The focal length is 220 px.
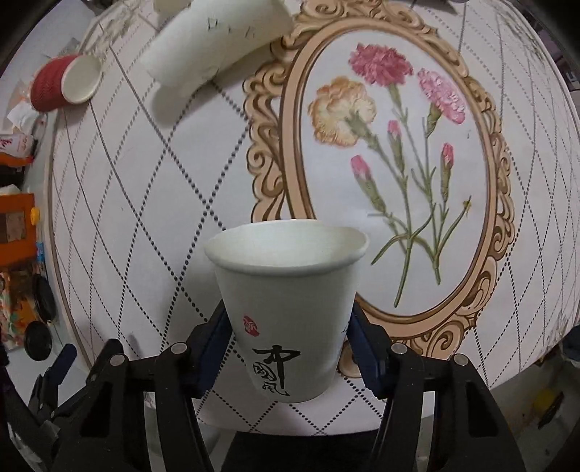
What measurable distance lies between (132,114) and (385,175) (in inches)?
6.42

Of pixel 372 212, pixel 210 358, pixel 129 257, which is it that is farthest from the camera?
pixel 129 257

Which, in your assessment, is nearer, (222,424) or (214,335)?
(214,335)

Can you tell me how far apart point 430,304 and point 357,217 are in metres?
0.063

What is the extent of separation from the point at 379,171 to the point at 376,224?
2.5 centimetres

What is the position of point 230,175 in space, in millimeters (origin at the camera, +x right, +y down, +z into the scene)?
(-29, -33, 103)

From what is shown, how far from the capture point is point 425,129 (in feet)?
0.284

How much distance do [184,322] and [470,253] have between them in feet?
0.567

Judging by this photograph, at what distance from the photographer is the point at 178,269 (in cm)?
11.4

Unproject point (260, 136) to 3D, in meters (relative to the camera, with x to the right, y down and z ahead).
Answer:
(-0.014, -0.051, 0.098)

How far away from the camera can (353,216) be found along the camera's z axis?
97 millimetres

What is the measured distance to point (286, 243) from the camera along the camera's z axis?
0.098m

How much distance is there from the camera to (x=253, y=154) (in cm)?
10.0

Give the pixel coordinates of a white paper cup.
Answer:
(286, 309)

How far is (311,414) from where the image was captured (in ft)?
0.387

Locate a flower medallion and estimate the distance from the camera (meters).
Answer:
[392, 153], 0.091 meters

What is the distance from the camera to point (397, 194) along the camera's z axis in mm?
94

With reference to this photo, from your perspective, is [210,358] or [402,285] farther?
[402,285]

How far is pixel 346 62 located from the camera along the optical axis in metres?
0.085
